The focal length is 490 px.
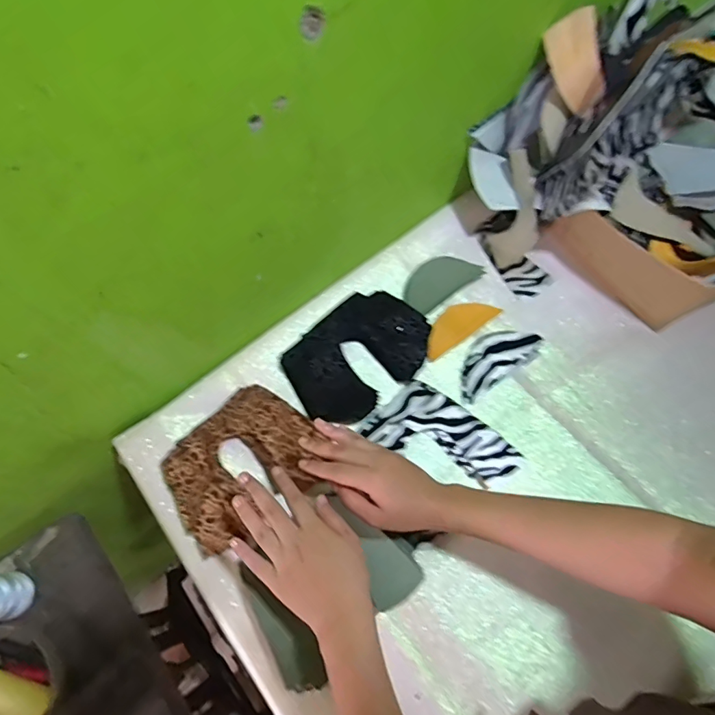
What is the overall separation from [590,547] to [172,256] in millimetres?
426

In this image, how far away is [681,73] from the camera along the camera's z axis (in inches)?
18.59

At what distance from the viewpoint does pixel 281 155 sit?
1.374 ft

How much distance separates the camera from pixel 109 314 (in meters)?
0.42

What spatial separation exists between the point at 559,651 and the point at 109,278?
0.55 meters

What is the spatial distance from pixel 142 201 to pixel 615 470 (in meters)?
0.54

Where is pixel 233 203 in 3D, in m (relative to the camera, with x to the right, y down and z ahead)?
(-0.108, -0.135, 0.427)

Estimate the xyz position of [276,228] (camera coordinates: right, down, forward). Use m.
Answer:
(-0.081, -0.129, 0.486)

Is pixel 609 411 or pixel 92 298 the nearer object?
pixel 92 298

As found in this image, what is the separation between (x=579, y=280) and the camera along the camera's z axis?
627mm

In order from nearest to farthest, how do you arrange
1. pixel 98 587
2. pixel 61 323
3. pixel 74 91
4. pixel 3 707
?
pixel 74 91, pixel 61 323, pixel 3 707, pixel 98 587

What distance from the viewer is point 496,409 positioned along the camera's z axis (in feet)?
1.89

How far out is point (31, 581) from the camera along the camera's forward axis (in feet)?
1.74

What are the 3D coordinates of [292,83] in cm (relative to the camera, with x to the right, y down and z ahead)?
(-5.0, -21.0, 37.3)

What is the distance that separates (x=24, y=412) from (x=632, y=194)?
26.00 inches

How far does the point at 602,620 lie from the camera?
0.49 m

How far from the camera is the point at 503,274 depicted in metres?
0.64

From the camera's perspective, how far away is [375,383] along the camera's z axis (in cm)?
59.5

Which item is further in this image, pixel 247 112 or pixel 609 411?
pixel 609 411

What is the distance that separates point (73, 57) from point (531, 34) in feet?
1.51

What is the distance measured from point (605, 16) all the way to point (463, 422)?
0.48 metres

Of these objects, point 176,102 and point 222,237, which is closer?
point 176,102

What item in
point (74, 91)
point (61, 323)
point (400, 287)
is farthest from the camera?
point (400, 287)
